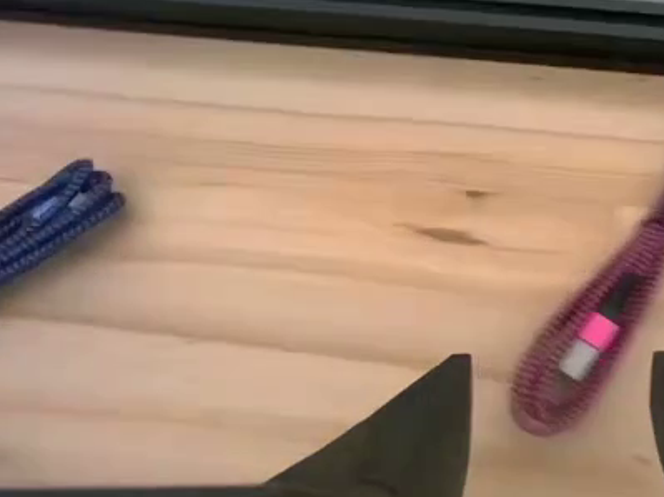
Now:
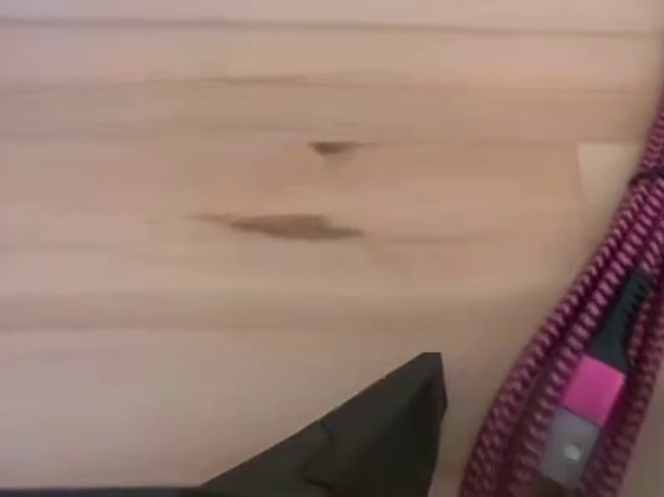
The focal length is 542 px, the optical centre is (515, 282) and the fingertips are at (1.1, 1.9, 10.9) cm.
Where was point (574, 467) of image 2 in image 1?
[581, 370]
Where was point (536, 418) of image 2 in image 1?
[560, 345]
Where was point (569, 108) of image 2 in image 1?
[613, 184]
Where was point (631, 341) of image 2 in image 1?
[624, 310]
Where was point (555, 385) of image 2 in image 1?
[573, 330]
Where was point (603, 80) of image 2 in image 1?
[637, 168]
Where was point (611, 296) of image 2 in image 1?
[616, 283]
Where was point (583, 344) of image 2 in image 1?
[595, 307]
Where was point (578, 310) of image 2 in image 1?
[594, 288]
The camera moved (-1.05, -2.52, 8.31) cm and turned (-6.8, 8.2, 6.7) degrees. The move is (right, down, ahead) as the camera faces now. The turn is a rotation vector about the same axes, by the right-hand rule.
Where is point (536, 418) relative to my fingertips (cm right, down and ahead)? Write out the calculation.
In image 1: (560, 345)
Lens distortion: small
Without the rotation = (560, 345) rotated by (6.8, -8.2, -6.7) degrees = (486, 279)
Disparity in y = 279 − 418 = -139 px
Pixels from centre = 279 − 282 = -3 px
Depth = (focal length × move down − pixels from centre × move ahead) ÷ disparity = (542 × (-2.52) − (-3) × 8.31) ÷ (-139) = (-1365.84 − (-24.93)) ÷ (-139) = -1340.91 ÷ (-139) = 9.6 cm
Right of the camera = (x − centre x) × depth ÷ focal length = (536 − 515) × 9.6 ÷ 542 = 0.4 cm
Down from the camera = (y − centre y) × depth ÷ focal length = (418 − 282) × 9.6 ÷ 542 = 2.4 cm
From the fingertips = (right, down, depth) − fingertips = (0.4, 2.4, 9.6) − (1.1, 1.9, 10.9) = (-0.7, 0.5, -1.3) cm
If I closed now, would that point be between the fingertips? yes
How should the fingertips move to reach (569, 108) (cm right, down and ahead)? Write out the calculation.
In image 1: (613, 184)
Lens distortion: small
Without the rotation = (613, 184) rotated by (6.8, -8.2, -6.7) degrees = (520, 111)
Disparity in x = 520 − 569 = -49 px
Pixels from centre = 520 − 515 = 5 px
Depth = (focal length × move right − pixels from centre × move ahead) ÷ disparity = (542 × (-1.05) − 5 × 8.31) ÷ (-49) = (-569.1 − 41.55) ÷ (-49) = -610.65 ÷ (-49) = 12.5 cm
Right of the camera = (x − centre x) × depth ÷ focal length = (569 − 515) × 12.5 ÷ 542 = 1.2 cm
Down from the camera = (y − centre y) × depth ÷ focal length = (108 − 282) × 12.5 ÷ 542 = -4.0 cm
From the fingertips = (right, down, depth) − fingertips = (1.2, -4.0, 12.5) − (1.1, 1.9, 10.9) = (0.1, -5.9, 1.6) cm
If I closed now, would that point be between the fingertips? no
